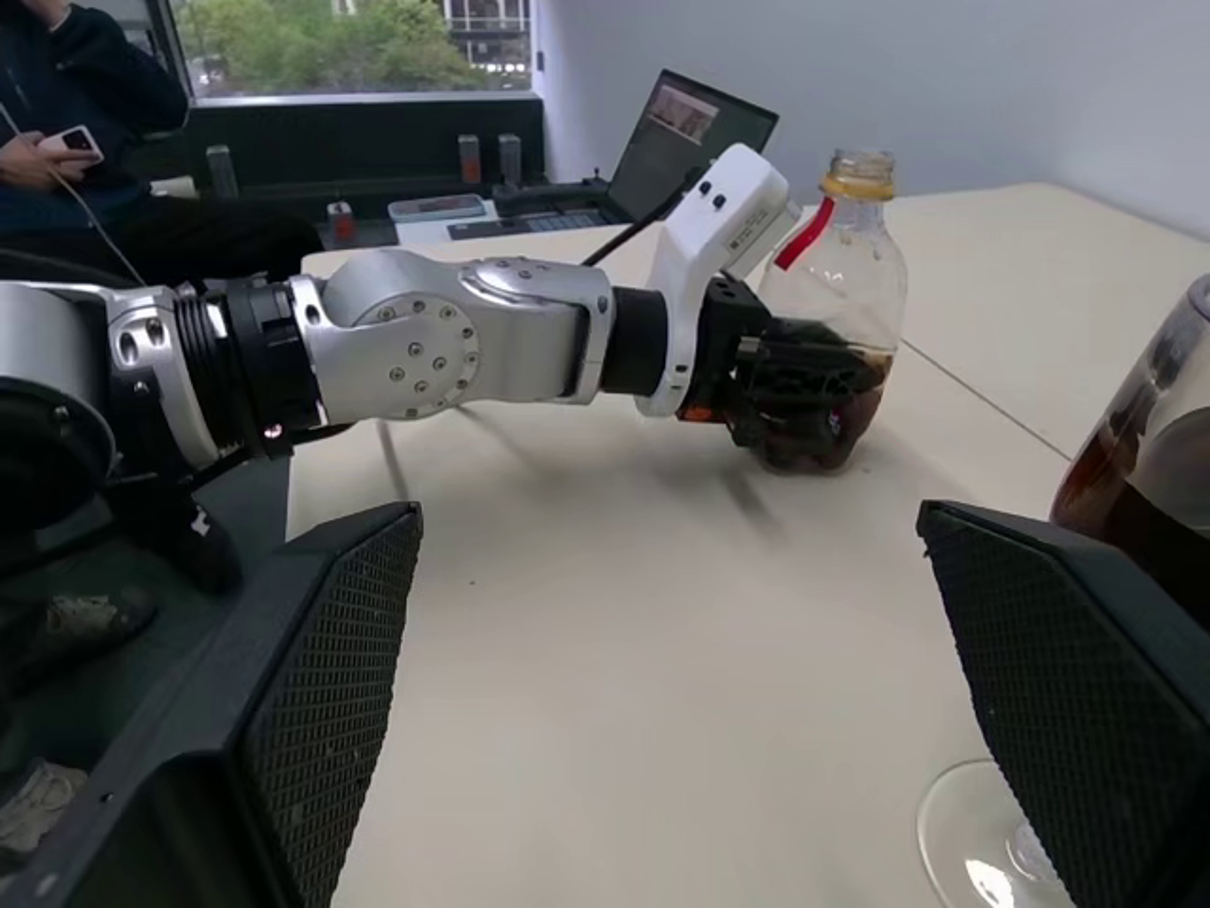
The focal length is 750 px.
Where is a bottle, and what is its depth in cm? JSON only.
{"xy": [834, 288], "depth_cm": 33.5}
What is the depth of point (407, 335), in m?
0.279
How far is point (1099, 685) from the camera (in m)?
0.068
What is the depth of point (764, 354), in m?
0.334
